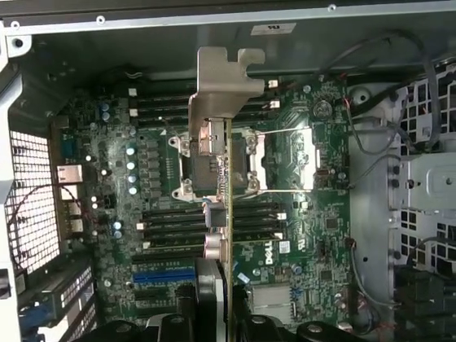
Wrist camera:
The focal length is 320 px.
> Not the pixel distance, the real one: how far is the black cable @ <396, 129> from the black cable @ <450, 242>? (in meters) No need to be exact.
0.12 m
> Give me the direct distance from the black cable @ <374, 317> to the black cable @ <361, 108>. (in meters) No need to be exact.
0.24 m
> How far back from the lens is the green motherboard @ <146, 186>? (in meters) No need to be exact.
0.34 m
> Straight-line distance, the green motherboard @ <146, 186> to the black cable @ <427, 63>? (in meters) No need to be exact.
0.27 m
